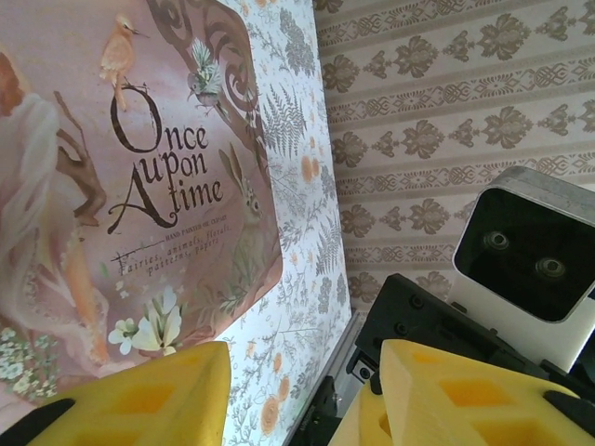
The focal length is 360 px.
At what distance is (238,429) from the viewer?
344mm

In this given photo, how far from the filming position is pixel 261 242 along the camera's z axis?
0.767ft

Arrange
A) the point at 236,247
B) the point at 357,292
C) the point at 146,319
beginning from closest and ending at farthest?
the point at 146,319, the point at 236,247, the point at 357,292

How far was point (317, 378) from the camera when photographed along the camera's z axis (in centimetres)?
53.7

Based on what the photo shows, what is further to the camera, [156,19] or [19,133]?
[156,19]

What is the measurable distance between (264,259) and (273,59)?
0.328 m

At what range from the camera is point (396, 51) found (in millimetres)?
631

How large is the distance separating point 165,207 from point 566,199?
15.1 centimetres

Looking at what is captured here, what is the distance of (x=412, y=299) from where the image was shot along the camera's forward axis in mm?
156

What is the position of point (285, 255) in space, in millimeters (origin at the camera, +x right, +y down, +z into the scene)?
(-19, 41, 463)

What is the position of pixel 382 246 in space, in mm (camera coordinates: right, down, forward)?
(161, 46, 714)

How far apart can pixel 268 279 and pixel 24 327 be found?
148 millimetres

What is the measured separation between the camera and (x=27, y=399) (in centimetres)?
10.3

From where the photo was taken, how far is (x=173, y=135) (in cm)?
16.6

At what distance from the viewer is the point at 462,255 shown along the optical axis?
0.459 feet

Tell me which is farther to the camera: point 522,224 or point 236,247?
point 236,247

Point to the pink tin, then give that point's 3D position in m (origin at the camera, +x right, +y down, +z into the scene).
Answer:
(139, 186), at (-0.065, -0.015, 0.147)

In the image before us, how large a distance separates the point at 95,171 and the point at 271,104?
35.0cm
